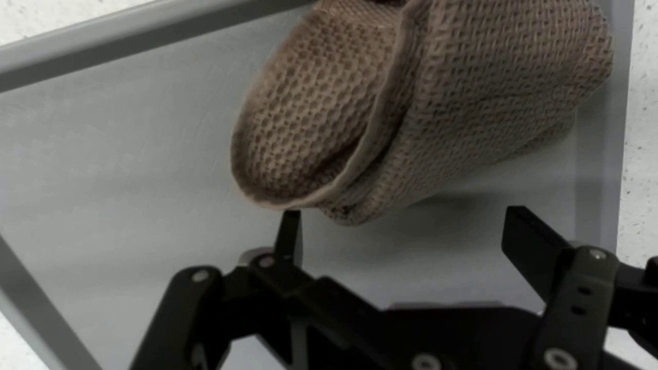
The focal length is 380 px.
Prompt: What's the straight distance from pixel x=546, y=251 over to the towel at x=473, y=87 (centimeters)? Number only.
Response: 6.5

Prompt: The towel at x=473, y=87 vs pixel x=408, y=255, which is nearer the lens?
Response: towel at x=473, y=87

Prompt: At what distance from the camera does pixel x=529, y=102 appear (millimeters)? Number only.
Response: 165

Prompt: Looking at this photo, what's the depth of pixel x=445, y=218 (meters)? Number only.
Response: 0.259

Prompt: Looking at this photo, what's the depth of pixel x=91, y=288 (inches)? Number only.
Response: 10.4

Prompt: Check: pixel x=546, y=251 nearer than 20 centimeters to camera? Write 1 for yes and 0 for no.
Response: 1

